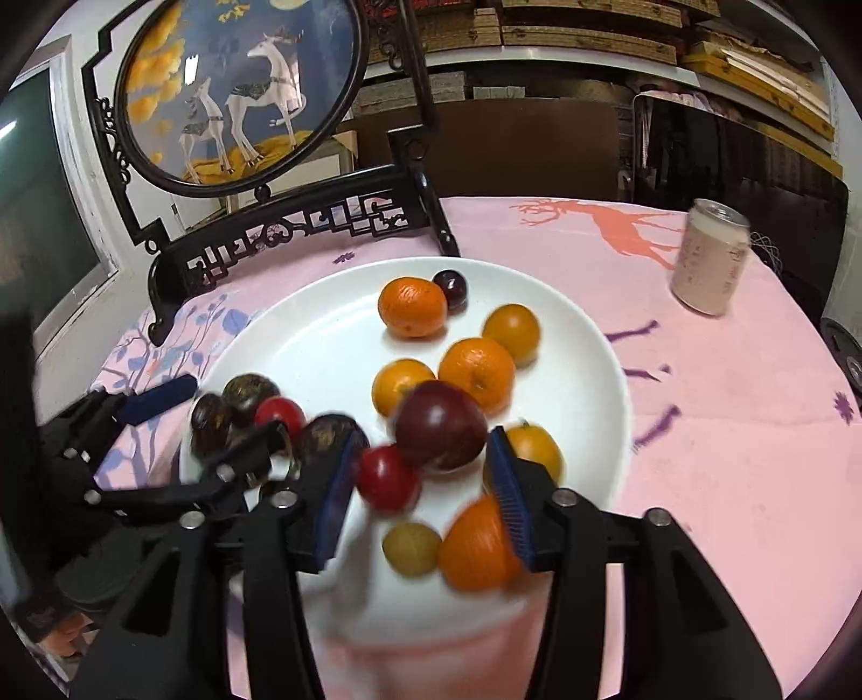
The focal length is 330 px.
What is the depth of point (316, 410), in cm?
20.1
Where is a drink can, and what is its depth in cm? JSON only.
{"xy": [701, 290], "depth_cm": 20.3}
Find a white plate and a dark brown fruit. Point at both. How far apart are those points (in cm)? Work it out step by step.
White plate: pixel (321, 343), depth ≈ 24.2 cm
Dark brown fruit: pixel (441, 428), depth ≈ 12.3 cm
Gap across the image ≈ 9.2 cm
Depth gap = 24.2 - 12.3 = 11.9 cm
Distance = √(gap across the image² + depth gap²) = √(9.2² + 11.9²) = 15.0 cm
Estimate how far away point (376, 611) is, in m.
0.104
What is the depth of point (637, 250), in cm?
29.6
